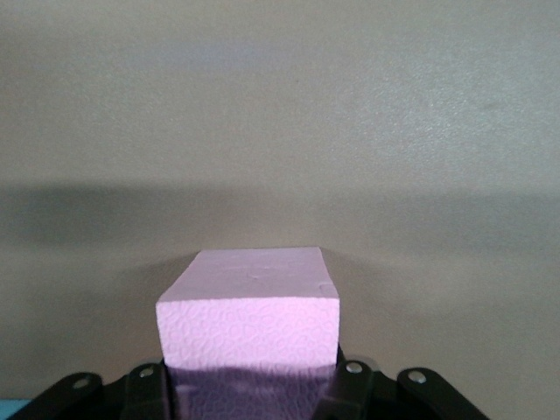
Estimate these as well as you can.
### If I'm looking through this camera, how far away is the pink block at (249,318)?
Around 109 millimeters.

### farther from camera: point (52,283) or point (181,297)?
Point (52,283) is further away.

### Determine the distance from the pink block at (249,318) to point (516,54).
About 170 millimeters.

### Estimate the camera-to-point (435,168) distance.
Approximately 166 millimeters.

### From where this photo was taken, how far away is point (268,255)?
The depth is 159 millimeters.

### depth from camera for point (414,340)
It's 178 millimeters away.

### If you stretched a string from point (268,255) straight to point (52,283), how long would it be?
Looks like 115 millimeters.

